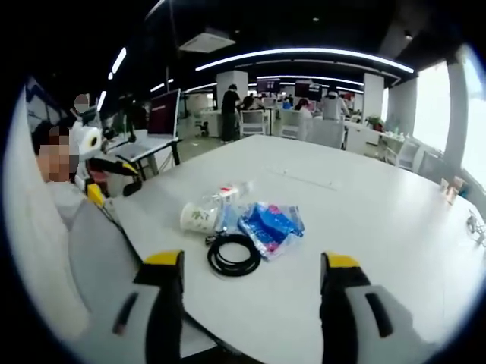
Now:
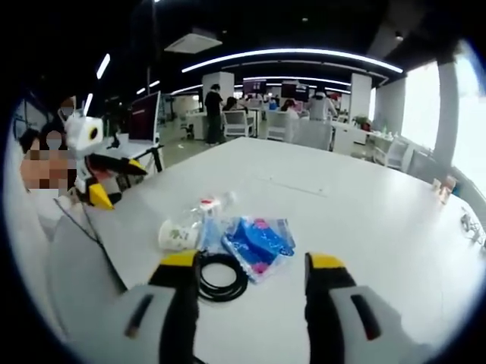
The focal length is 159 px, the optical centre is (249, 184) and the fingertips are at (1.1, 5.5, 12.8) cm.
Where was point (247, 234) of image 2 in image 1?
[261, 217]
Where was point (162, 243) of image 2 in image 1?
[183, 223]
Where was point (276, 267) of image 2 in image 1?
[286, 247]
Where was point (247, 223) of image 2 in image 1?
[262, 208]
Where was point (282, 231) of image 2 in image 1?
[293, 217]
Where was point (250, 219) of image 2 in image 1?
[265, 205]
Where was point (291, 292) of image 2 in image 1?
[301, 270]
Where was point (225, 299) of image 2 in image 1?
[239, 274]
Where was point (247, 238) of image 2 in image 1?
[262, 221]
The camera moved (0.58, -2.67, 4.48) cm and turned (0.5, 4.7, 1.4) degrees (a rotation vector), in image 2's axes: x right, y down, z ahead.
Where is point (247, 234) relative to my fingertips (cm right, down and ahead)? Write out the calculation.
In image 1: (261, 217)
Lens distortion: too large to triangulate
Depth by eye ≈ 33.0 cm
Right of the camera ≈ -0.6 cm
Down from the camera ≈ 10.9 cm
From the fingertips = (right, down, depth) - fingertips = (-0.6, 10.9, 33.0) - (1.1, 5.5, 12.8) = (-1.7, 5.4, 20.2) cm
Would the fingertips close on that exact spot? no
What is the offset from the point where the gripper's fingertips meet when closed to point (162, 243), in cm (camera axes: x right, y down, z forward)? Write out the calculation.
In image 1: (183, 223)
Lens distortion: too large to triangulate
Depth by eye ≈ 28.8 cm
Right of the camera ≈ -18.9 cm
Down from the camera ≈ 12.7 cm
From the fingertips = (right, down, depth) - fingertips = (-18.9, 12.7, 28.8) - (1.1, 5.5, 12.8) = (-20.0, 7.2, 16.0) cm
Would the fingertips close on that exact spot? no
